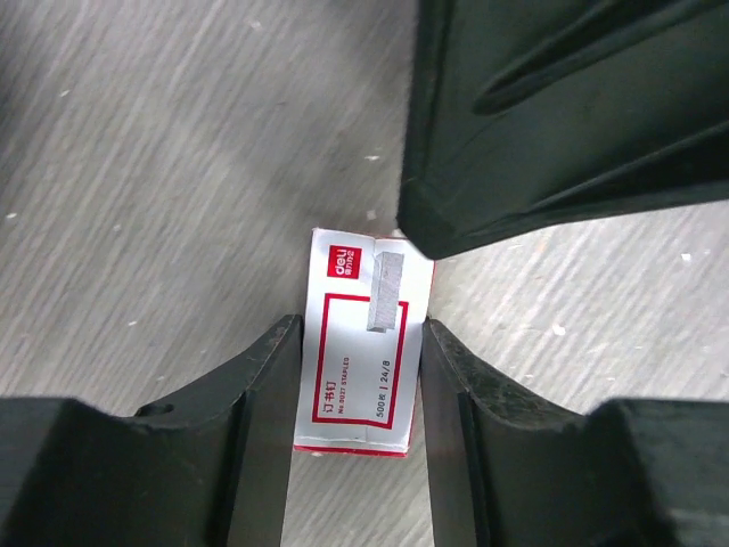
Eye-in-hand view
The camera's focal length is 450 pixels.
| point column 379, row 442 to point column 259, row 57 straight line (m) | 0.131 |
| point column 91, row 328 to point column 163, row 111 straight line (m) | 0.077 |
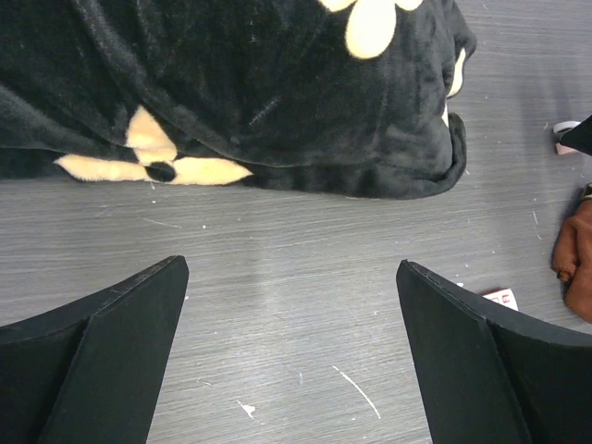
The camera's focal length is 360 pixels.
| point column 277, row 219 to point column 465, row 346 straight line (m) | 0.312 |
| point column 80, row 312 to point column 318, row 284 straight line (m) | 0.321 |
